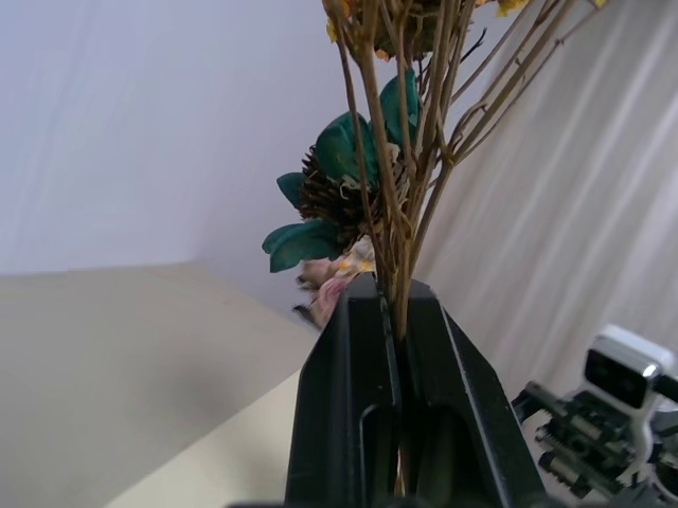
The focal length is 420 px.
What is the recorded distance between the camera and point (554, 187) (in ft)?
3.874

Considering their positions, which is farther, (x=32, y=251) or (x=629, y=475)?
(x=32, y=251)

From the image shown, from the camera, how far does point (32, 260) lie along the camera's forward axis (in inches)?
24.35

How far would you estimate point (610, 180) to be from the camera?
1.122 metres

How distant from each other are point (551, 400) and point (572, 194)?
1.011 metres

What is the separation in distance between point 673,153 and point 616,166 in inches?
5.01

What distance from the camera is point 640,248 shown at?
1083 millimetres

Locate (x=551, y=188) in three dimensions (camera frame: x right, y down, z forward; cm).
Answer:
(60.4, -19.6, 118.5)

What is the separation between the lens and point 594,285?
3.683 feet

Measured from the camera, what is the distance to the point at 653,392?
266mm

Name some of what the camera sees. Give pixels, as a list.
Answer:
- stems (408,212)

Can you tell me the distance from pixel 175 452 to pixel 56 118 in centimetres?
47.1

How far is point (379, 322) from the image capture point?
0.071 m

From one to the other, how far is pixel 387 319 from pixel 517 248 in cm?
125.4

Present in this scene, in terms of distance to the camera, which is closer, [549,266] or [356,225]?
[356,225]

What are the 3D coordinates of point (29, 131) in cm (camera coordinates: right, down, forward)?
(-40.9, -16.6, 54.0)

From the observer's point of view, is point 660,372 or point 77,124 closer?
point 660,372

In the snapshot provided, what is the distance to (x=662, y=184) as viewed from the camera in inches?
42.10
